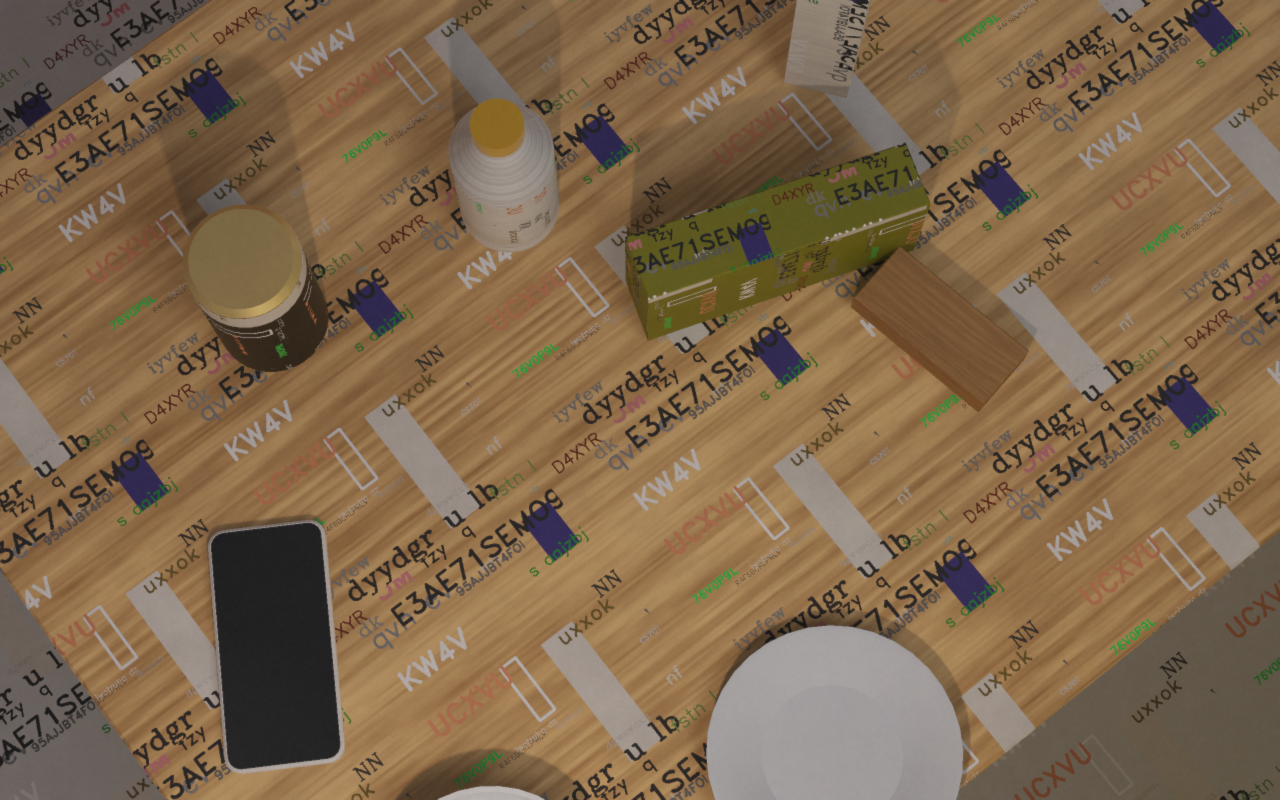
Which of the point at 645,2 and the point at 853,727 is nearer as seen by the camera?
the point at 853,727

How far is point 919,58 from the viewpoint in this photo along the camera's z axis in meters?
1.447

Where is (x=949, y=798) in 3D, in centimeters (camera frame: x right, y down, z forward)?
(17.4, 22.4, 131.5)

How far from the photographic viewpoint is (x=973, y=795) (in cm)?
217.4

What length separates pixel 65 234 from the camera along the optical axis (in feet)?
4.652

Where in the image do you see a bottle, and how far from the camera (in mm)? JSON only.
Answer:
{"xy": [505, 175], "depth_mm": 1311}

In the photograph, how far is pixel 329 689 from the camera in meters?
1.341

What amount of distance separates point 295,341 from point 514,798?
291 millimetres

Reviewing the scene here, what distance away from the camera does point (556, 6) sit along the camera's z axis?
1.455 metres

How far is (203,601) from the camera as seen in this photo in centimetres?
136.2

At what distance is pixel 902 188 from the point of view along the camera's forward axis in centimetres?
133.5

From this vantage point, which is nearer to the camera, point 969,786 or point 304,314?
point 304,314

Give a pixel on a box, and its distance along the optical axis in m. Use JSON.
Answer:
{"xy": [775, 241], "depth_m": 1.327}

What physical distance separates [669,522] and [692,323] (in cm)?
12.1

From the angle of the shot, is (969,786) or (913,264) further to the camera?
(969,786)

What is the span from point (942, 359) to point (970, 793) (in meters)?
0.898

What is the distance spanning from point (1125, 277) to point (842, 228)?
7.77 inches

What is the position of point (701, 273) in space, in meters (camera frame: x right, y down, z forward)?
(0.035, -0.071, 1.322)

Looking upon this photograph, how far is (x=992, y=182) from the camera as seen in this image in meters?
1.427
